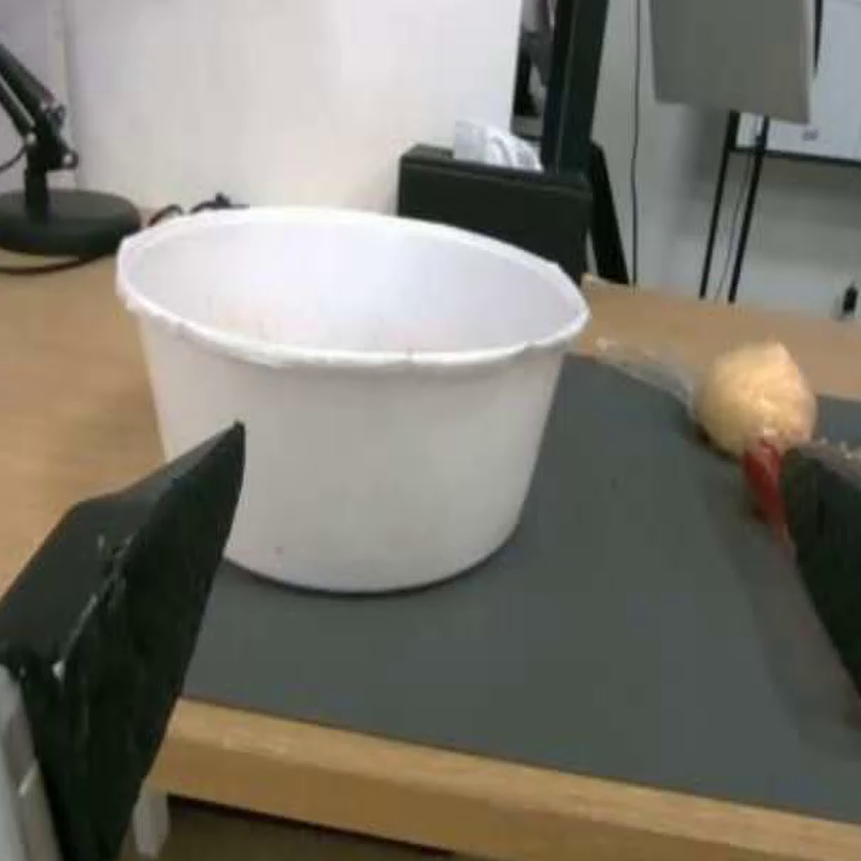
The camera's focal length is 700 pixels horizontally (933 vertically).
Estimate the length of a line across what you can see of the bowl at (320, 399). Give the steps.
Actual span ≈ 17.7 cm
Edge pixels: (149, 387), (548, 415)
Span in pixels = √((548 − 149)² + (415 − 387)²) = 400 px
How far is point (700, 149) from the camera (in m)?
2.842
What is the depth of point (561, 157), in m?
0.931
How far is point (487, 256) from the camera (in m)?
0.422
